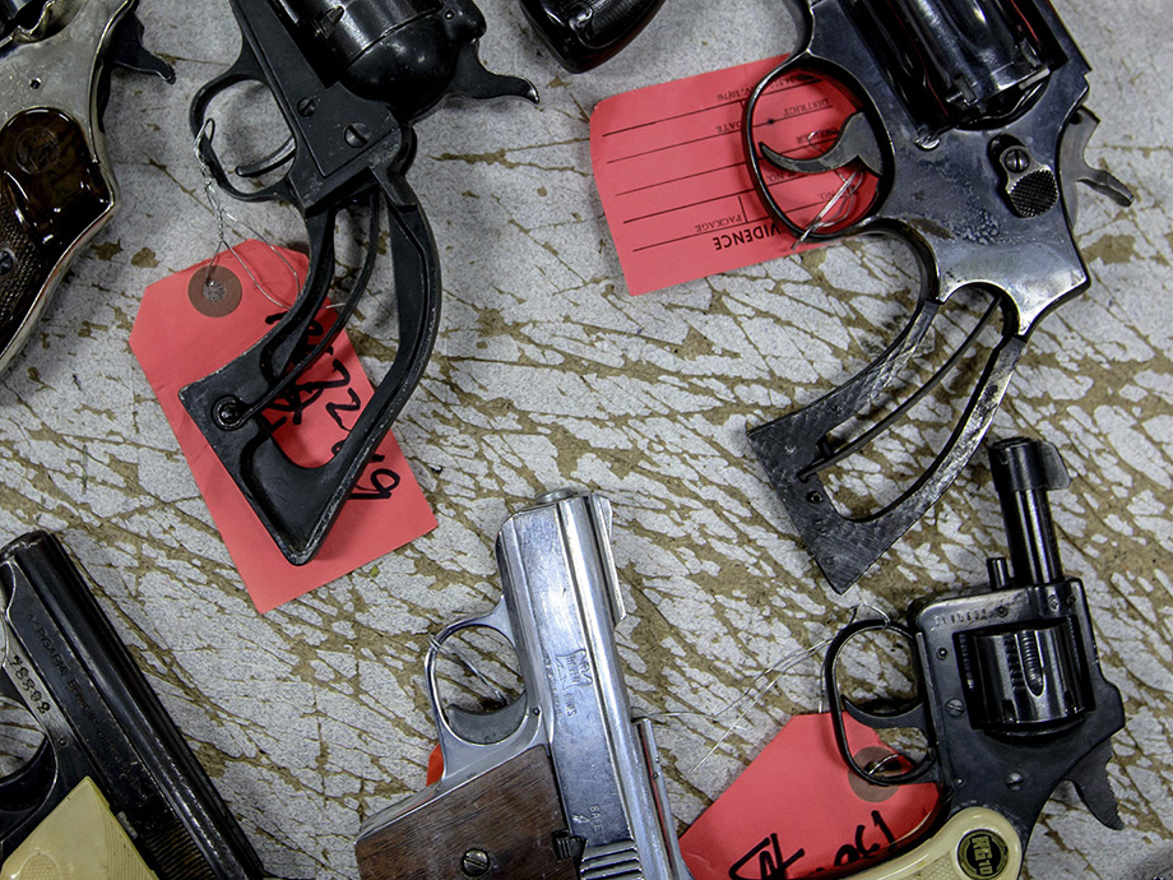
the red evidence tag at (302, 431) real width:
5.3 cm
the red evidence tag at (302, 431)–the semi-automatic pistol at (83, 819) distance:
11.1 cm
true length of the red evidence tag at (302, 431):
9.3 cm
